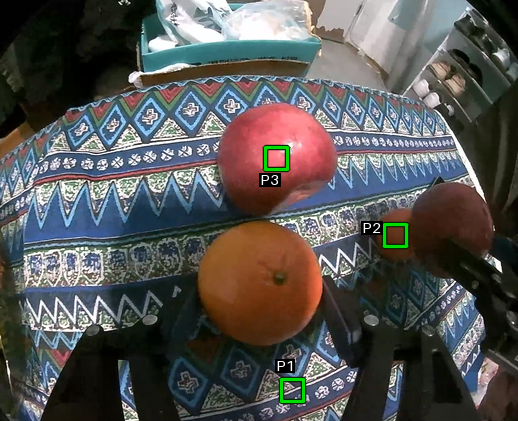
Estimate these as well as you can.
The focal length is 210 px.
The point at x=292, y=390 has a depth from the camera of 0.106 metres.
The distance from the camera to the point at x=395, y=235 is 0.140 metres.
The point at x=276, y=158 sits 0.100 metres from the camera.
